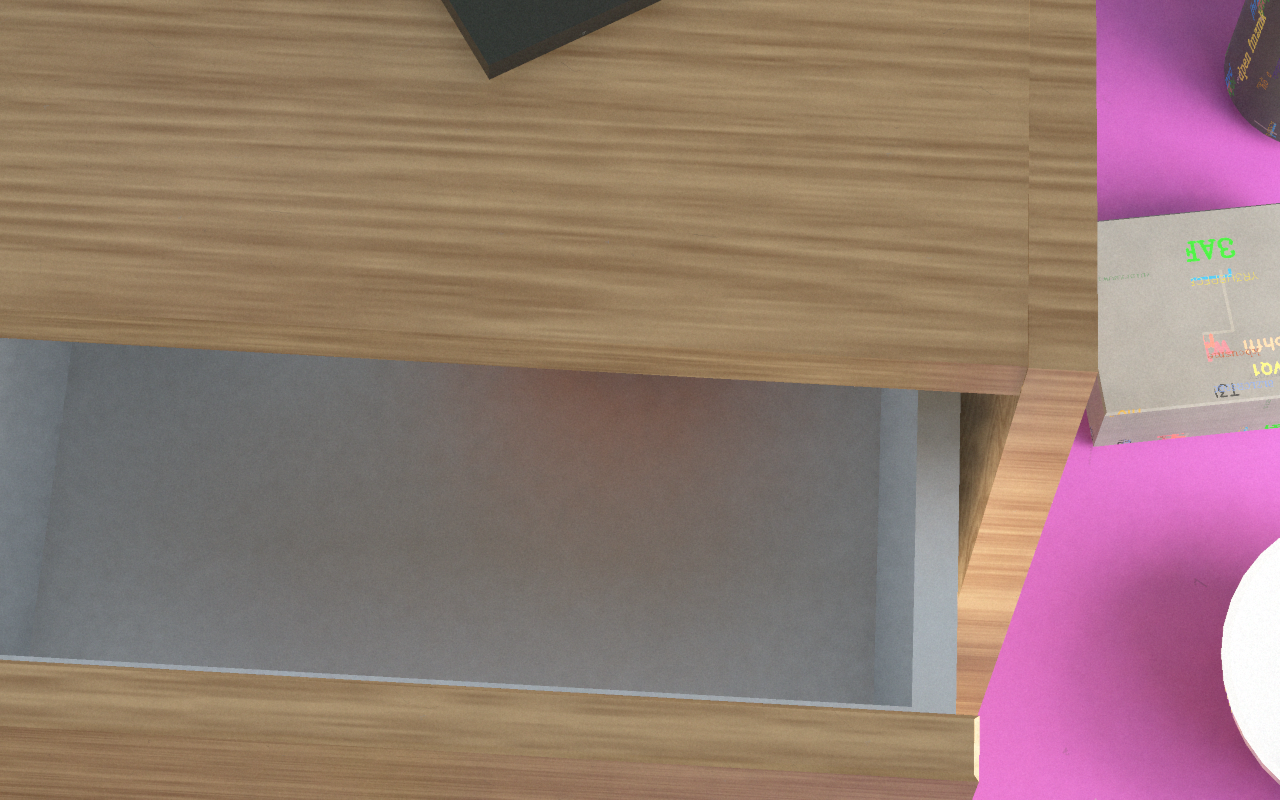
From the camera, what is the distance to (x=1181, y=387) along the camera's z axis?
1.124 m

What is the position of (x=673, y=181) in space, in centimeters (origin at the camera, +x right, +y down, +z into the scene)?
(0.6, -4.0, 58.6)

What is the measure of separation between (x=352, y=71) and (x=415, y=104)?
14 millimetres

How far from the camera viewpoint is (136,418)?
70.3cm

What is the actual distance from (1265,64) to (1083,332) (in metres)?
0.611

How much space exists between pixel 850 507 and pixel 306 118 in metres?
0.168

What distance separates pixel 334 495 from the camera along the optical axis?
69.6 cm

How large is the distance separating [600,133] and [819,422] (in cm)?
13.5

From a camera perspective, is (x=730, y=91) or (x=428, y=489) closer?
(x=730, y=91)

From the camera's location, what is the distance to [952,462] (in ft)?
1.980

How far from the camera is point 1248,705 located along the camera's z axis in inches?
42.75

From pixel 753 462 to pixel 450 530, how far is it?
2.65 inches

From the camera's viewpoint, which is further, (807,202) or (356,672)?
(356,672)

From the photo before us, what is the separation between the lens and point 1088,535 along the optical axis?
113.1 centimetres

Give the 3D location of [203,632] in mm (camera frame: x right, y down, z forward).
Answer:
(-92, 49, 683)

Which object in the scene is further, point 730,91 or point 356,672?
point 356,672

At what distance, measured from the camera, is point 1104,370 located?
1126 millimetres

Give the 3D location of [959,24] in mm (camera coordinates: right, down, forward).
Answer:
(59, -70, 601)

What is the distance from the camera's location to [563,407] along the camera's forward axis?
2.316 ft

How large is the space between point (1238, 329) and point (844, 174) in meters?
0.573

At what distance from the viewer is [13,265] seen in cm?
57.7
